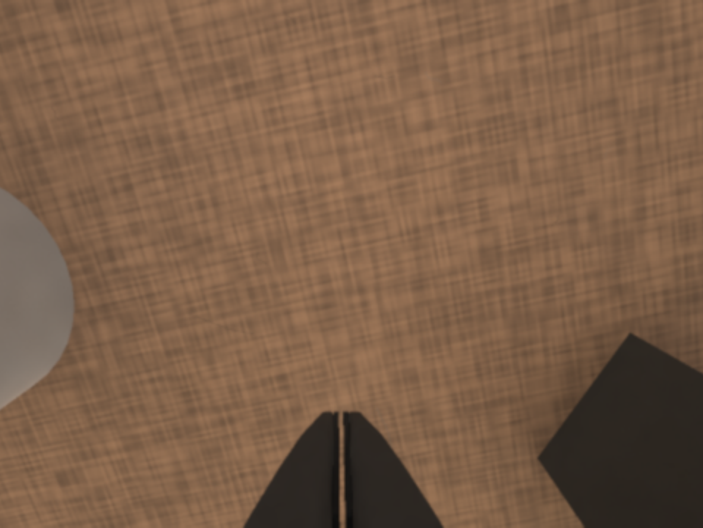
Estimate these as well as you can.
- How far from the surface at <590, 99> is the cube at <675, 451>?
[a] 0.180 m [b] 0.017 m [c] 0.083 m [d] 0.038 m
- [c]
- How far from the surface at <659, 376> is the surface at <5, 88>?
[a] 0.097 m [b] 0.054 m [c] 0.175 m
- [c]
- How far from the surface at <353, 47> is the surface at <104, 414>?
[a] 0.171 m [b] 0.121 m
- [b]
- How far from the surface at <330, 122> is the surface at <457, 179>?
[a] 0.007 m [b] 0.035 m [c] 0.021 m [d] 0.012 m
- [b]
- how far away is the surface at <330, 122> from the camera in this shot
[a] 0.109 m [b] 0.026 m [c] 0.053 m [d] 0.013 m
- [a]
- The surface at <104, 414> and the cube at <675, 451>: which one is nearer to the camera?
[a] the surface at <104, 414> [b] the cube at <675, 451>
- [b]
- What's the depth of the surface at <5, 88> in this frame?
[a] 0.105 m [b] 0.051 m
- [a]
